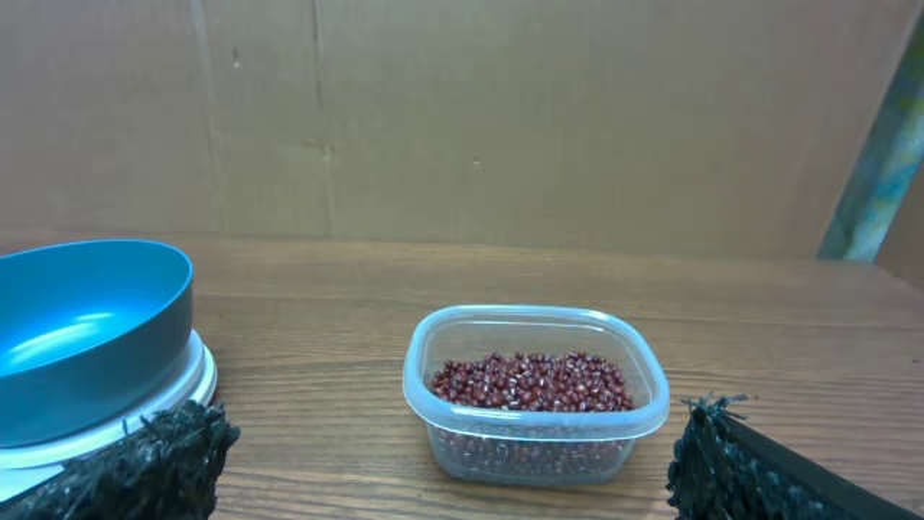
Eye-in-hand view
1. Which way in the image, up or down, should the robot move the white scale at pixel 31,462 to put it at the bowl at pixel 97,293?
Up.
2. quick one: does the bowl at pixel 97,293 have to move left or right to line up with the gripper?
Right.
3. gripper close to the white scale at pixel 31,462: should it move right or left to line up?
Left.
